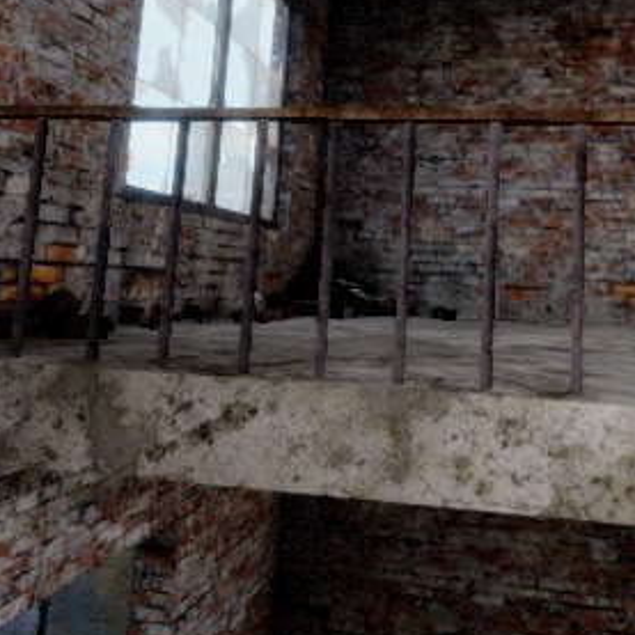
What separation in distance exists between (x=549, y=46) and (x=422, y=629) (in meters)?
5.45

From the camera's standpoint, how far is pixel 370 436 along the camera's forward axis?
213 centimetres

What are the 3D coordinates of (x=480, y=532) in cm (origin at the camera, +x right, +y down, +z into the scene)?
(148, 184, 671)

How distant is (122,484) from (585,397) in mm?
3252

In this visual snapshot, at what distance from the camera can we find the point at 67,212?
3.86 metres

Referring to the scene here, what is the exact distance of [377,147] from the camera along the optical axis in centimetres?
718

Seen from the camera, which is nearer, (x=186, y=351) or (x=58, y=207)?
(x=186, y=351)

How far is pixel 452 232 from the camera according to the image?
6970 millimetres

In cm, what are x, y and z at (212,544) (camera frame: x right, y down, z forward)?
(-69, 157, 587)

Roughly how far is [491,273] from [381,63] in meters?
5.60

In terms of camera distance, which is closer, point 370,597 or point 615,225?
point 615,225

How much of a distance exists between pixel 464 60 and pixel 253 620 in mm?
5338

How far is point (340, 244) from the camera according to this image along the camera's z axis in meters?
7.33

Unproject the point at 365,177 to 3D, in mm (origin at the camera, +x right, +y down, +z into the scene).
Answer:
(504, -1421, 7229)

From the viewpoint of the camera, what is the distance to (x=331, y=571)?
23.5ft

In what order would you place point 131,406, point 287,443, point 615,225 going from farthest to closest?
1. point 615,225
2. point 131,406
3. point 287,443

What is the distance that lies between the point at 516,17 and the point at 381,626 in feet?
19.0

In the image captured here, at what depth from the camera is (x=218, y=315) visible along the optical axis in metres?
5.59

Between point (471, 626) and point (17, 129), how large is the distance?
5513 mm

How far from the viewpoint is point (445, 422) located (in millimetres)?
2062

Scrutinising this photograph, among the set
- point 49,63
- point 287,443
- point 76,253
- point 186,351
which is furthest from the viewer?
point 76,253

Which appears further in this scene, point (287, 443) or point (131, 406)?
point (131, 406)

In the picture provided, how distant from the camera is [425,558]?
687 cm
